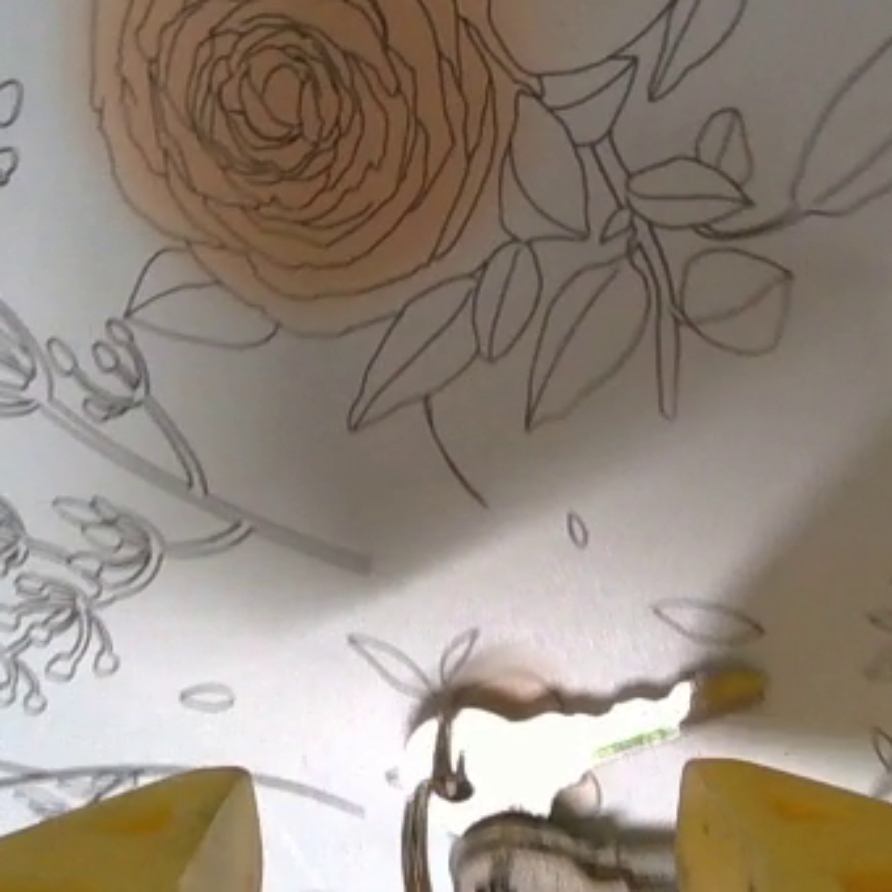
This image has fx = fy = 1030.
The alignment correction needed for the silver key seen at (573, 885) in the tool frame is 0.012 m right and 0.024 m down.
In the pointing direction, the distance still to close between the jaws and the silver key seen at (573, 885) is 0.012 m.
